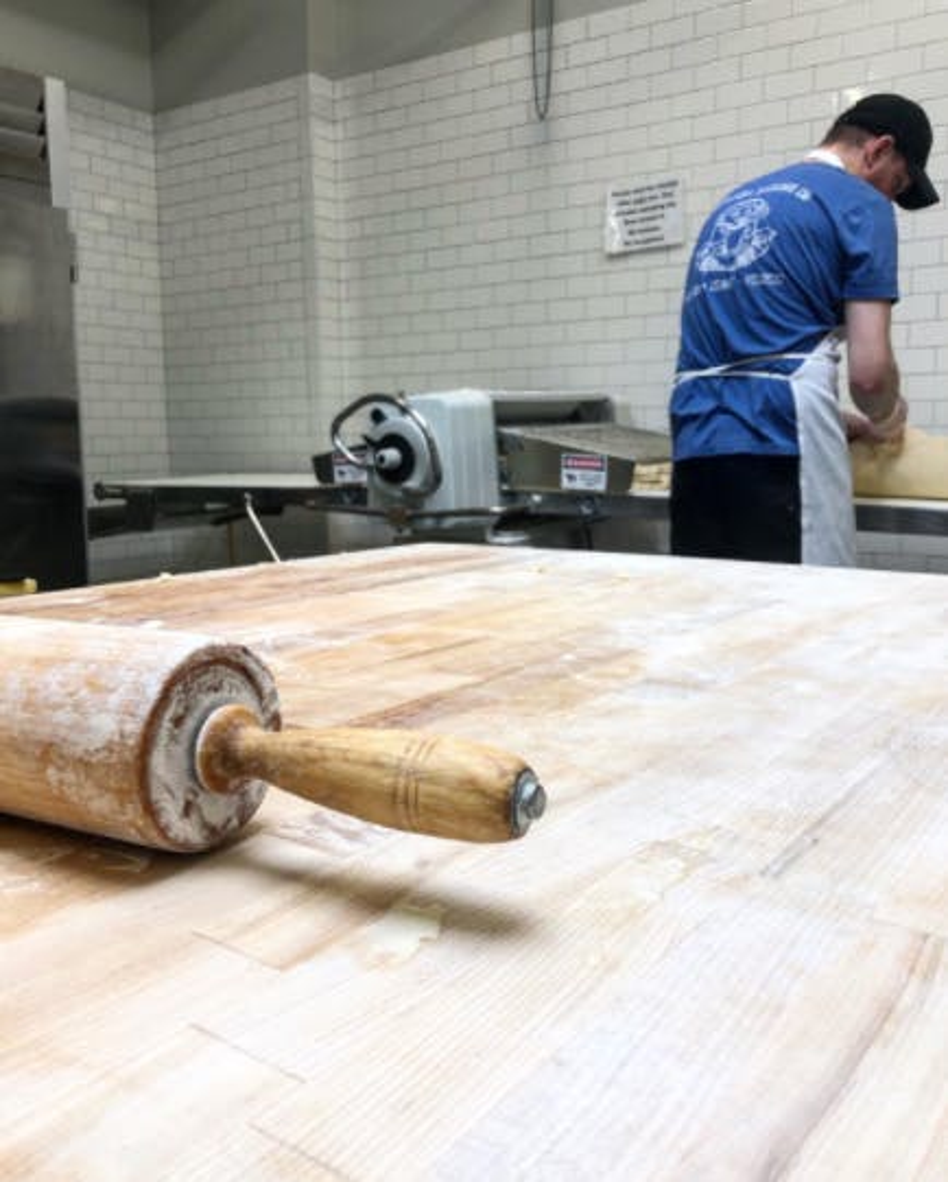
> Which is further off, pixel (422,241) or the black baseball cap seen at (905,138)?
pixel (422,241)
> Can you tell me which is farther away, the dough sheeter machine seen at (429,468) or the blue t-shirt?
the dough sheeter machine
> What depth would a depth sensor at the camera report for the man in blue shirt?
3.18 m
